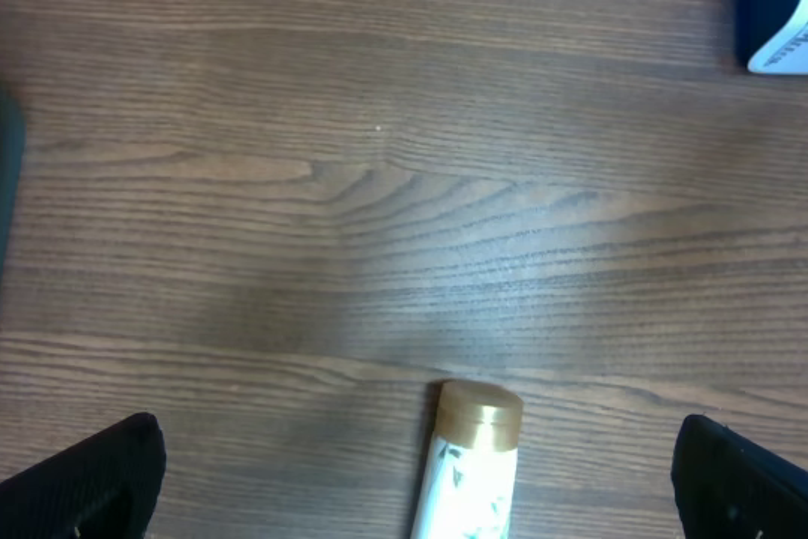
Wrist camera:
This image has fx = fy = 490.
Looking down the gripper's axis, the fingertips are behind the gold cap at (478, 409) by 0.130 meters.
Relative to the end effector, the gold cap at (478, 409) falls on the right.
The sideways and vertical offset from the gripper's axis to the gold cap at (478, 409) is 0.036 meters right and 0.109 meters down.
